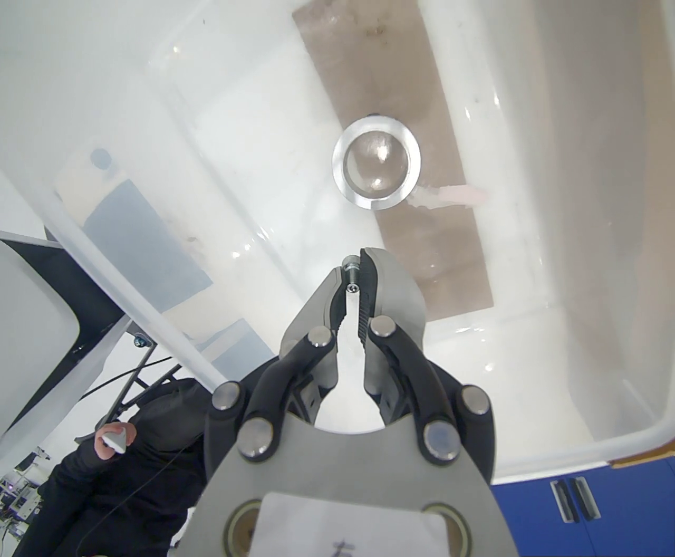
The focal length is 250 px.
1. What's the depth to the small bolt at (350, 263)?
Approx. 12.7 cm.
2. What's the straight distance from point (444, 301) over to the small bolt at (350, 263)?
Approx. 10.6 cm.
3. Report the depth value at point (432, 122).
Approx. 14.2 cm.
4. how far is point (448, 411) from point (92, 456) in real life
Approx. 101.8 cm.
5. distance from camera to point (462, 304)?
Approx. 19.6 cm.
